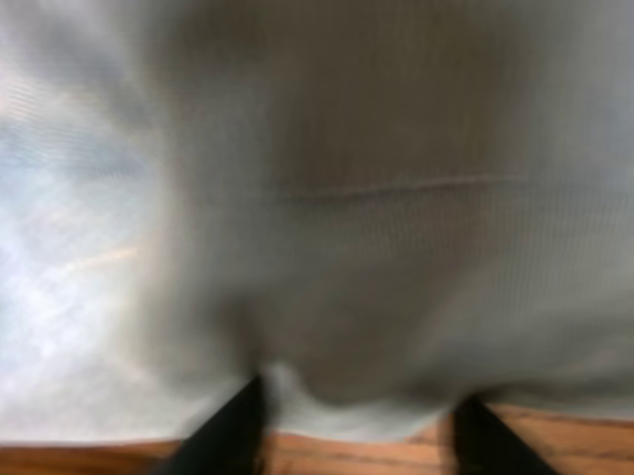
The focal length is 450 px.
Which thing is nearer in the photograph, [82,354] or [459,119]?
[459,119]

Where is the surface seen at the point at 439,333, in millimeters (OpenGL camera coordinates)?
(23, -18, -82)

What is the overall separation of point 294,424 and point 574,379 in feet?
0.195

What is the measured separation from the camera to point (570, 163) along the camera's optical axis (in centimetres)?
6.4

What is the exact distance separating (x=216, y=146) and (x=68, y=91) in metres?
0.024

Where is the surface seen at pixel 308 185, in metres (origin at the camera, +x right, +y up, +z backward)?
(-0.001, 0.008, -0.074)

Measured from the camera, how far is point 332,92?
0.066m

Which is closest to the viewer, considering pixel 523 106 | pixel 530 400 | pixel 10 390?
pixel 523 106

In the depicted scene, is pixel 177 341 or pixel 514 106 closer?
pixel 514 106

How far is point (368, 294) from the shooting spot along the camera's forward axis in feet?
0.265

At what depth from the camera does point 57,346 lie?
0.336ft

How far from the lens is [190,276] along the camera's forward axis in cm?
8.7

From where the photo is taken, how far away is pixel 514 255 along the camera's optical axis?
0.072 metres

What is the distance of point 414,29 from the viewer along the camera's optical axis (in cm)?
6.1

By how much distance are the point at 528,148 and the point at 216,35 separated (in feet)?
0.157

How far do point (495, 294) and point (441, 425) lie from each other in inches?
1.44

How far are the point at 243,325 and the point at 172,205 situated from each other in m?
0.026

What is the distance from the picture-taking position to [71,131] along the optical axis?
7.8 centimetres

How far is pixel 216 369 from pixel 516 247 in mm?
64

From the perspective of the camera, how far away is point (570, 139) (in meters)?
0.063

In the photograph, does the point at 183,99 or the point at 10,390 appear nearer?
the point at 183,99

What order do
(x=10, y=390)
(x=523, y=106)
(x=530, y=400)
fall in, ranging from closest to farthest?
(x=523, y=106) < (x=530, y=400) < (x=10, y=390)

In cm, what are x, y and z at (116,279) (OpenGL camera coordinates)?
(-3.8, -0.8, -9.1)
